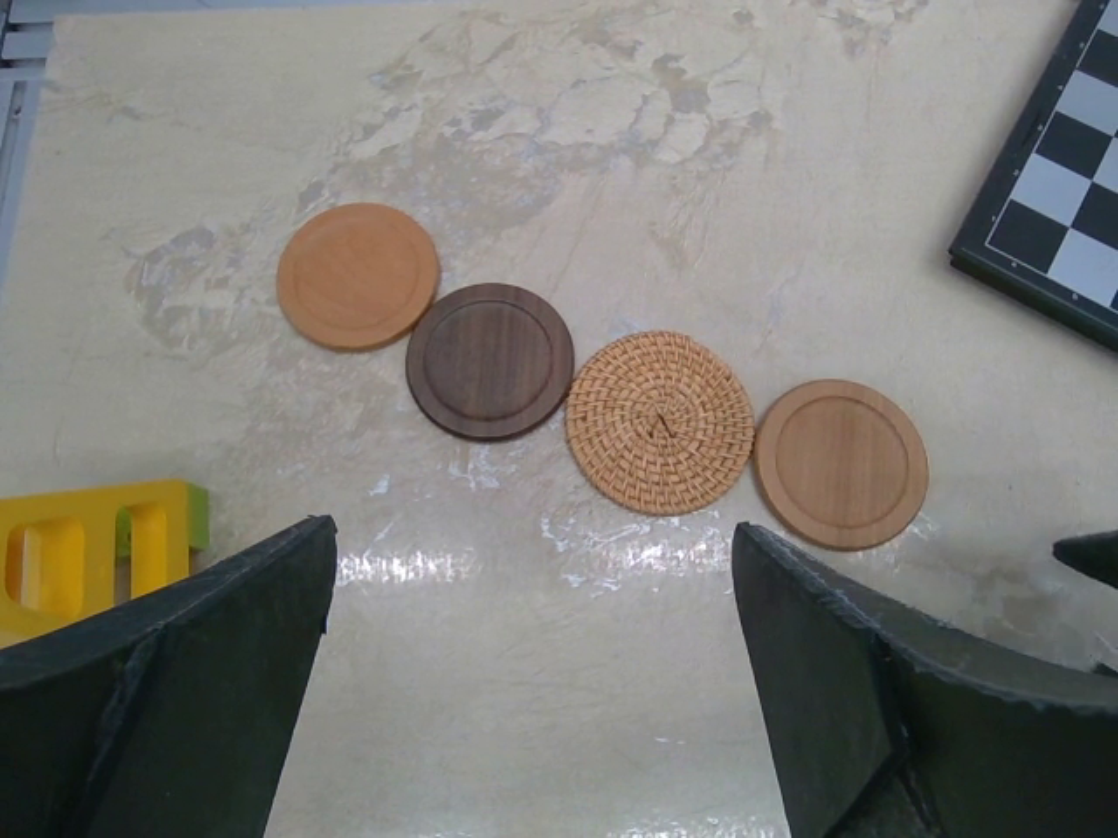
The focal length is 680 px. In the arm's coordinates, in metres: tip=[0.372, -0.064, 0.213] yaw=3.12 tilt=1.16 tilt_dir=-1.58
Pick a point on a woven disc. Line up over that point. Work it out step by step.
Woven disc: at (657, 411)
Where the gripper would land: (554, 600)
Gap right in the picture ≈ 0.054 m
Gap up in the picture ≈ 0.095 m
Picture right, in the arm's axes = (cos(yaw), sin(yaw)) = (cos(3.12), sin(3.12)) = (-1.000, 0.022)
Picture up, in the arm's axes = (-sin(yaw), cos(yaw)) = (-0.022, -1.000)
Move = gap right * picture right + gap up * picture up = 0.054 * (-1.000, 0.022) + 0.095 * (-0.022, -1.000) = (-0.056, -0.094) m
Target = tip + move = (0.372, -0.064) + (-0.056, -0.094) = (0.316, -0.158) m
Length of the move = sqrt((-0.056)^2 + (-0.094)^2) = 0.109 m
Lined up already (within 0.02 m)? 0.109 >= 0.02, so no
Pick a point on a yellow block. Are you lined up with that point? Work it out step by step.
Yellow block: at (60, 536)
Where the gripper would land: (554, 600)
Gap right in the picture ≈ -0.177 m
Gap up in the picture ≈ 0.015 m
Picture right, in the arm's axes = (cos(yaw), sin(yaw)) = (cos(3.12), sin(3.12)) = (-1.000, 0.022)
Picture up, in the arm's axes = (-sin(yaw), cos(yaw)) = (-0.022, -1.000)
Move = gap right * picture right + gap up * picture up = -0.177 * (-1.000, 0.022) + 0.015 * (-0.022, -1.000) = (0.177, -0.019) m
Target = tip + move = (0.372, -0.064) + (0.177, -0.019) = (0.549, -0.083) m
Length of the move = sqrt(0.177^2 + (-0.019)^2) = 0.178 m
Lined up (within 0.02 m)? 0.178 >= 0.02, so no
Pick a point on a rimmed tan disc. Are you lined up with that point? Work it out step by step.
Rimmed tan disc: at (358, 266)
Where the gripper would land: (554, 600)
Gap right in the picture ≈ -0.110 m
Gap up in the picture ≈ 0.180 m
Picture right, in the arm's axes = (cos(yaw), sin(yaw)) = (cos(3.12), sin(3.12)) = (-1.000, 0.022)
Picture up, in the arm's axes = (-sin(yaw), cos(yaw)) = (-0.022, -1.000)
Move = gap right * picture right + gap up * picture up = -0.110 * (-1.000, 0.022) + 0.180 * (-0.022, -1.000) = (0.106, -0.182) m
Target = tip + move = (0.372, -0.064) + (0.106, -0.182) = (0.478, -0.246) m
Length of the move = sqrt(0.106^2 + (-0.182)^2) = 0.211 m
Lined up (within 0.02 m)? 0.211 >= 0.02, so no
